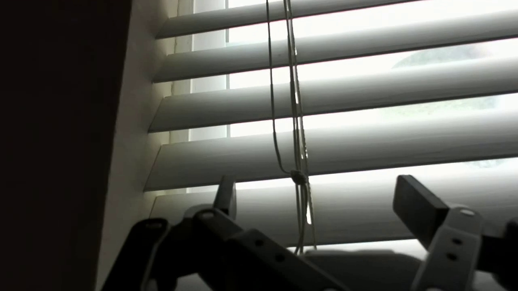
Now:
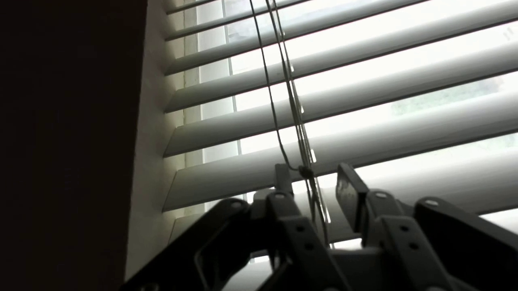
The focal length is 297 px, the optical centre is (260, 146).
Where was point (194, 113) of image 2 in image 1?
[183, 84]
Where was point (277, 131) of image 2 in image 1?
[272, 120]
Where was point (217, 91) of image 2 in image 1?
[212, 65]
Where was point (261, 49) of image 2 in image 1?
[267, 24]
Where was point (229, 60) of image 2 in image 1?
[226, 31]
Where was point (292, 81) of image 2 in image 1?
[295, 67]
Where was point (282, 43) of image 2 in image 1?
[290, 21]
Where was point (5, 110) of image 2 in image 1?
out of view
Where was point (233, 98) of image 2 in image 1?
[227, 75]
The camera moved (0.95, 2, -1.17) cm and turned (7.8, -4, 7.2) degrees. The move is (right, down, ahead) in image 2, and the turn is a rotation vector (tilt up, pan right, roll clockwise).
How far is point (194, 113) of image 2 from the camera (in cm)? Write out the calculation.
In image 1: (183, 84)
Lens distortion: small
With the camera's turn undone = (183, 84) rotated by (-7.8, 4, -7.2) degrees = (201, 134)
Shift in y = 134 - 113 = 21 px
Pixels from centre = 134 - 146 = -12 px
Depth = (focal length * move down - pixels from centre * move ahead) / shift = (297 * 2 - (-12) * (-1.17)) / 21 = (594 - 14.04) / 21 = 579.96 / 21 = 27.6 cm
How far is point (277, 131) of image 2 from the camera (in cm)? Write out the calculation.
In image 1: (272, 120)
Lens distortion: small
With the camera's turn undone = (272, 120) rotated by (-7.8, 4, -7.2) degrees = (292, 158)
Shift in y = 158 - 131 = 27 px
Pixels from centre = 158 - 146 = 12 px
Depth = (focal length * move down - pixels from centre * move ahead) / shift = (297 * 2 - 12 * (-1.17)) / 27 = (594 - (-14.04)) / 27 = 608.04 / 27 = 22.5 cm
